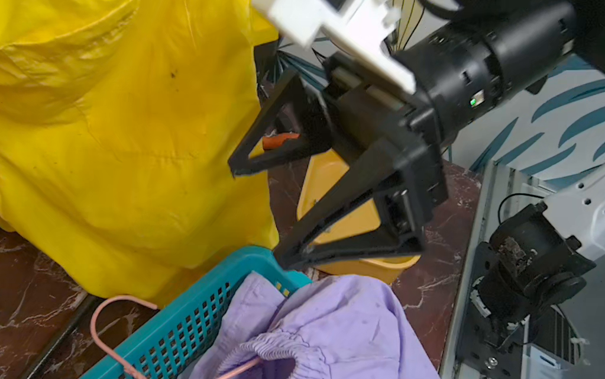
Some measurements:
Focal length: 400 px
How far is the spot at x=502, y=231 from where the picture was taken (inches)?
19.5 inches
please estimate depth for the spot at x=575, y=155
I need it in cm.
74.8 centimetres
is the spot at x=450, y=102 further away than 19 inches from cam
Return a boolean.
False
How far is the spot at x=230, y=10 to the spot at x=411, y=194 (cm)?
16.8 centimetres
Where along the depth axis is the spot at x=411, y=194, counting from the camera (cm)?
19.8 centimetres
